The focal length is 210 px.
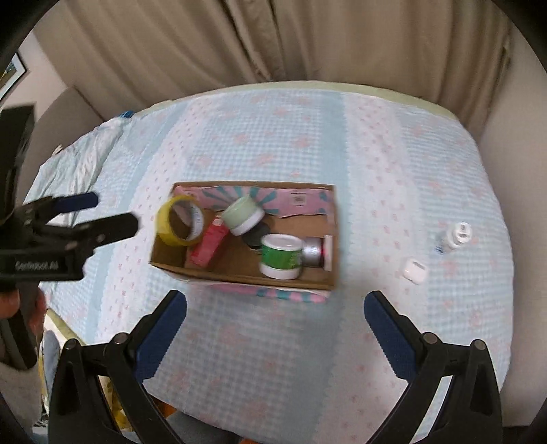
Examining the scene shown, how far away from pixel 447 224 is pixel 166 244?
1.929 feet

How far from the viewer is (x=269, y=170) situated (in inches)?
18.53

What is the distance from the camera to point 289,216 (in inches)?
16.38

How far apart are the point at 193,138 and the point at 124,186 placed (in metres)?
0.280

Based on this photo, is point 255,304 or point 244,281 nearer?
point 244,281

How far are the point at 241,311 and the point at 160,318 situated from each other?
29.6 cm

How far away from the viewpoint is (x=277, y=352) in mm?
319

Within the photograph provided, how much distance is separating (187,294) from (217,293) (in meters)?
0.070

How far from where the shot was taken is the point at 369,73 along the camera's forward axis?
535 millimetres

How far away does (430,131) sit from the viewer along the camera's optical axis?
45.8 cm

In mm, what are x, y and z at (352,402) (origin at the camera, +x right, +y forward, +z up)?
(136, 254, -298)

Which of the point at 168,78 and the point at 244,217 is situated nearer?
the point at 244,217

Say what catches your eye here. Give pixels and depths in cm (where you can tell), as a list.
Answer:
- white earbud case [414,272]: 32.8 cm
- small white bottle [456,237]

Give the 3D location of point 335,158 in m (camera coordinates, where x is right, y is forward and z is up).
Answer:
(0.144, 0.459, 0.171)

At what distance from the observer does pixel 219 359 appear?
324mm

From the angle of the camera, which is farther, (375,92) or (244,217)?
(375,92)

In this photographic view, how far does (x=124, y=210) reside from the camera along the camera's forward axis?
1.663 ft

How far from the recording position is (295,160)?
0.473 m
